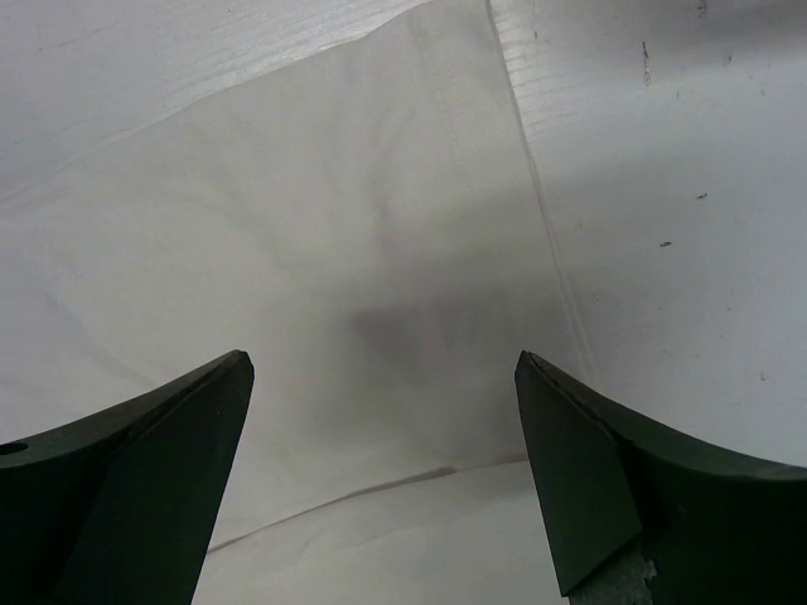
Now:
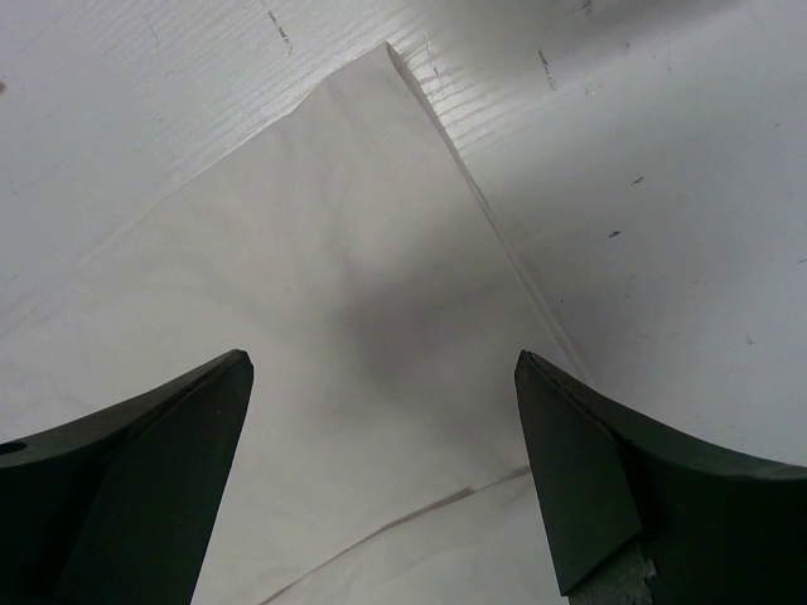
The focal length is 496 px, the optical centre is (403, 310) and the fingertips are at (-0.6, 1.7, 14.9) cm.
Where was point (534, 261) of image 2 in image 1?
[575, 254]
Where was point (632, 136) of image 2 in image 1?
[708, 151]
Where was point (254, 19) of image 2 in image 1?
out of view
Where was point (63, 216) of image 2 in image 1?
[90, 90]
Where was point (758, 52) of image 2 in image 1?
out of view
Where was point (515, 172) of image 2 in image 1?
[582, 159]
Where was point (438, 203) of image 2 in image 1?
[493, 171]
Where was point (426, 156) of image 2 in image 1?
[491, 118]
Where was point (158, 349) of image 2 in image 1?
[157, 261]
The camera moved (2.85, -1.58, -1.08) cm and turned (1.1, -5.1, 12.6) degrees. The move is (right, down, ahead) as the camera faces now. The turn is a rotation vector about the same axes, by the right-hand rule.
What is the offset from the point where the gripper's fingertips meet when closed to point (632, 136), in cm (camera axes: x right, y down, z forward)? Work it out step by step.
Same point in image 1: (708, 151)
Lens distortion: small
Without the rotation = (708, 151) rotated by (-1.1, 5.1, -12.6) degrees = (725, 82)
Parallax in x = 725 - 632 = 93 px
Pixels from centre = 725 - 403 = 322 px
Depth = (focal length * move right - pixels from centre * move ahead) / parallax = (496 * 2.85 - 322 * (-1.08)) / 93 = (1413.6 - (-347.76)) / 93 = 1761.36 / 93 = 18.9 cm
Right of the camera = (x - centre x) * depth / focal length = (632 - 403) * 18.9 / 496 = 8.7 cm
Down from the camera = (y - centre y) * depth / focal length = (136 - 310) * 18.9 / 496 = -6.6 cm
From the fingertips = (right, down, depth) - fingertips = (8.7, -6.6, 18.9) - (-0.6, 1.7, 14.9) = (9.3, -8.3, 4.0) cm
Between the fingers? no
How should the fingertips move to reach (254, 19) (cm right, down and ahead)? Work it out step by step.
Same point in image 1: out of view, so can't triangulate
Estimated depth ~ 18.9 cm
Right of the camera ~ -5.8 cm
Down from the camera ~ -11.2 cm
From the fingertips = (right, down, depth) - fingertips = (-5.8, -11.2, 18.9) - (-0.6, 1.7, 14.9) = (-5.2, -12.9, 4.0) cm
Between the fingers? no
